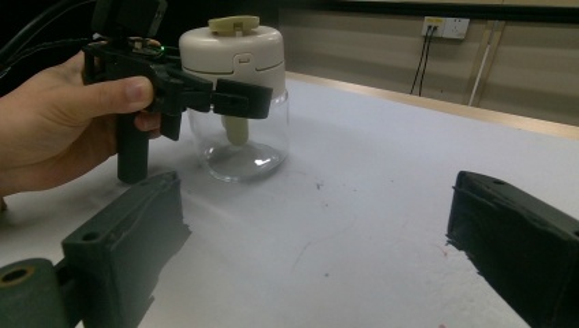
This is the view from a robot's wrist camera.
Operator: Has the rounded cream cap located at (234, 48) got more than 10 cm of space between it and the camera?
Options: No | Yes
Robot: Yes
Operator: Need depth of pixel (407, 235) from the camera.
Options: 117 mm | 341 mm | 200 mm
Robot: 200 mm
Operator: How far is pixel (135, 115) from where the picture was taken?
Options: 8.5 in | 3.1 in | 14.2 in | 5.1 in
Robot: 8.5 in
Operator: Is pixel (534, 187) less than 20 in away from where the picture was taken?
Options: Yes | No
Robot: Yes
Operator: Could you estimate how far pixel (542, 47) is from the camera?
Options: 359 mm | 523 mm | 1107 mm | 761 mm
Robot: 1107 mm
